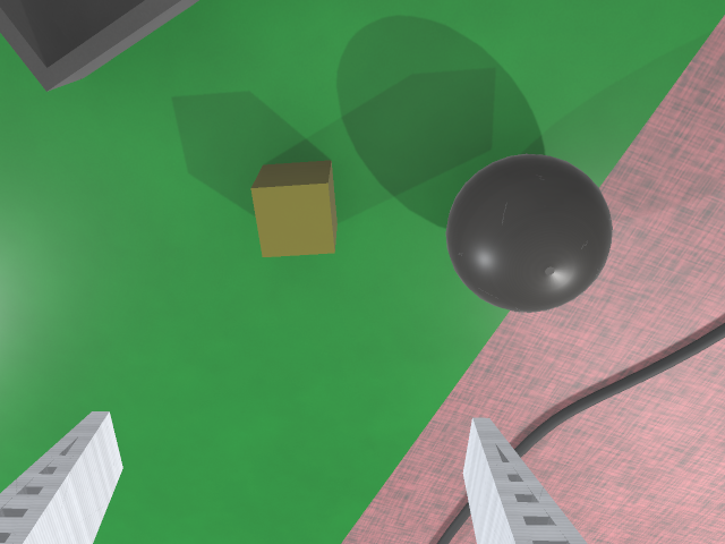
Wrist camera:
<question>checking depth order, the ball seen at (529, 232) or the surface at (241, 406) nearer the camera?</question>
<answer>Pretty sure it's the ball seen at (529, 232).</answer>
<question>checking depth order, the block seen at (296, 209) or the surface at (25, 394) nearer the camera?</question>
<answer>Pretty sure it's the block seen at (296, 209).</answer>
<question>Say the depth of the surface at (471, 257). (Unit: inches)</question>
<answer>9 inches from the camera.</answer>
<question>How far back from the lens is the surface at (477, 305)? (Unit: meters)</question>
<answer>Maybe 0.29 meters.</answer>
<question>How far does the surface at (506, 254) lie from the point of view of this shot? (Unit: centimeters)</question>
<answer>Roughly 21 centimeters from the viewpoint.</answer>
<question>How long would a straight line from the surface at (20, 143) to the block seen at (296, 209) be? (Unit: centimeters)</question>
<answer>It's about 13 centimeters.</answer>
